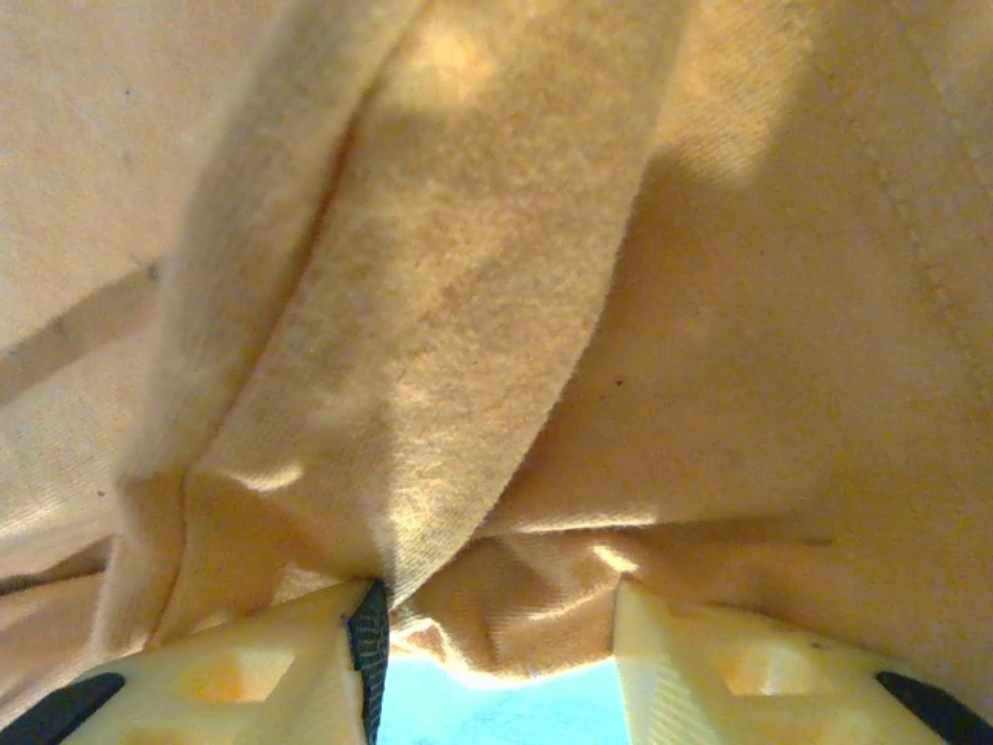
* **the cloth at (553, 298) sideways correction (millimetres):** right: 7
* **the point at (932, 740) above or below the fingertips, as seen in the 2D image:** below
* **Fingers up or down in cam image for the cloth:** up
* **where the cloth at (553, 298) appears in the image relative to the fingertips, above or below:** above
